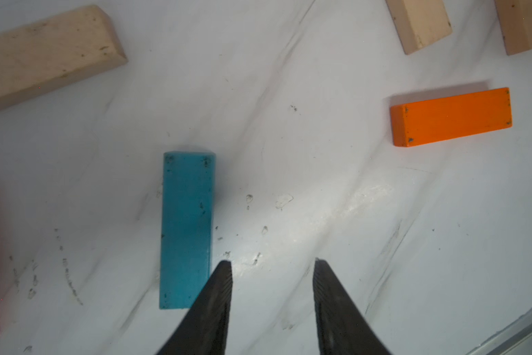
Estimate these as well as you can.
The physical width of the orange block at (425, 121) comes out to 3 cm.
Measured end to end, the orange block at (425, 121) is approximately 9 cm.
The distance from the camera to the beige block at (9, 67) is 12 cm.
